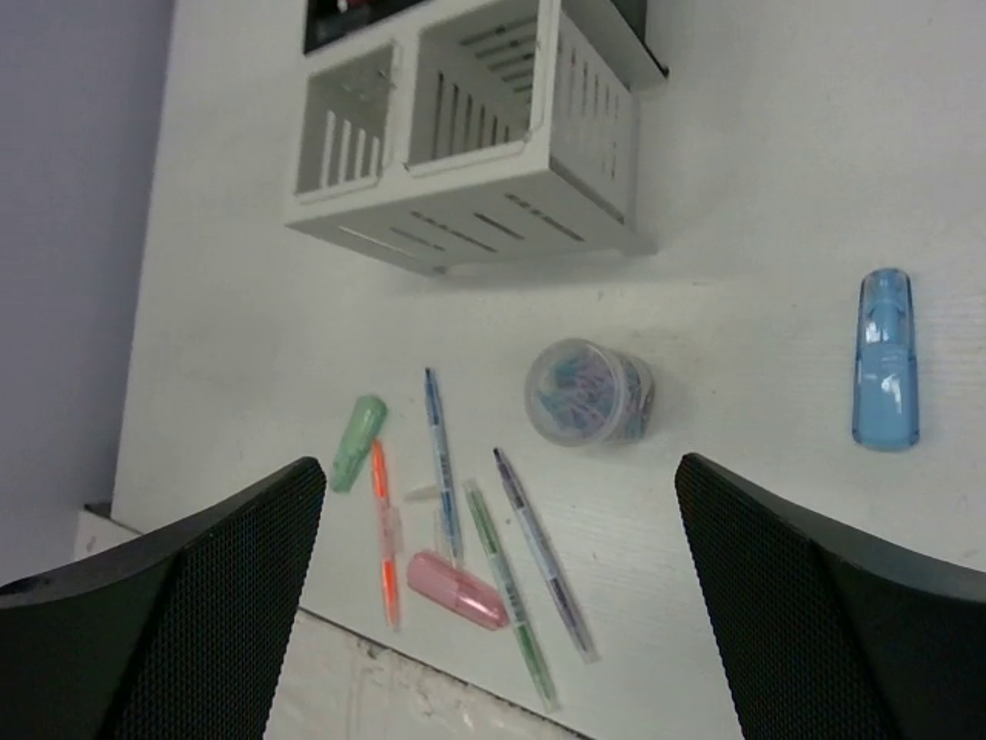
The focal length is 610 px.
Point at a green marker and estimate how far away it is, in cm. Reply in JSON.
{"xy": [358, 420], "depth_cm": 48.2}
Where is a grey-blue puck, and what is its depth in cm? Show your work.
Location: (587, 393)
Opposite edges: (526, 392), (653, 392)
Size in the image = 653 - 526 = 127 px
True size ≈ 7.3 cm
Depth = focal length * true size / size in the image = 610 * 7.3 / 127 = 35.1 cm
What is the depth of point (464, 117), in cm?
34.3
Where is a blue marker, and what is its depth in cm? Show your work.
Location: (886, 359)
Opposite edges: (885, 269), (885, 450)
Size in the image = 450 - 269 = 181 px
True size ≈ 8.6 cm
Depth = focal length * true size / size in the image = 610 * 8.6 / 181 = 29.0 cm
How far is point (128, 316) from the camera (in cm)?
78.3
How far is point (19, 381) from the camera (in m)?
0.694
